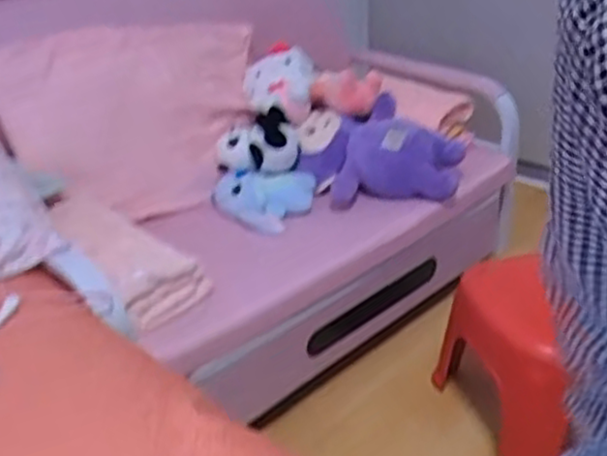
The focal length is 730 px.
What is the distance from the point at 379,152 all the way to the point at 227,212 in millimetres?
398

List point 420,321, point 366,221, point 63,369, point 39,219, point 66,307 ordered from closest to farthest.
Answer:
1. point 63,369
2. point 66,307
3. point 39,219
4. point 366,221
5. point 420,321

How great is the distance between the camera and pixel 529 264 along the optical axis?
1.37 metres

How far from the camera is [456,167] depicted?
68.07 inches

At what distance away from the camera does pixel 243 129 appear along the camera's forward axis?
171.5 centimetres

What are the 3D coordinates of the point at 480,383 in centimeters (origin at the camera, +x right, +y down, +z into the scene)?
(39.7, 34.9, 162.8)

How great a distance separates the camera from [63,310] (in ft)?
3.94

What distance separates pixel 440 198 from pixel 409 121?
206 mm

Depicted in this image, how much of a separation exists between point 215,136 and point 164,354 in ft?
2.23

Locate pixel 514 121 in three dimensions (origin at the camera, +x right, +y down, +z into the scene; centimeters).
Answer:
(57.0, -28.8, 197.9)

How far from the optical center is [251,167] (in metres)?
1.72

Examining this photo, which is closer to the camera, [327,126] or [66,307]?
[66,307]

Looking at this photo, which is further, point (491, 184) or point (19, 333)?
point (491, 184)

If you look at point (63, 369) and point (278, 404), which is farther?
point (278, 404)

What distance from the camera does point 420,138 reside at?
173.6 centimetres

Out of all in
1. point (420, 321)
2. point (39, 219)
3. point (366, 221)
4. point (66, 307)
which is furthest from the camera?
point (420, 321)

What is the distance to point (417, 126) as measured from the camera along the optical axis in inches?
68.94

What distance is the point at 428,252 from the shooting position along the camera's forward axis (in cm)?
173.7

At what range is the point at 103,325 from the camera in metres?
1.21

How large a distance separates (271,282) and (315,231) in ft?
0.67

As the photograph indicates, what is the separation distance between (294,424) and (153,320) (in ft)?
1.32

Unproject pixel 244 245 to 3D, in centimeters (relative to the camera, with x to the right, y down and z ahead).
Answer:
(-13.0, 3.8, 159.9)

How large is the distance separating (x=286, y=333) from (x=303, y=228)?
290 mm
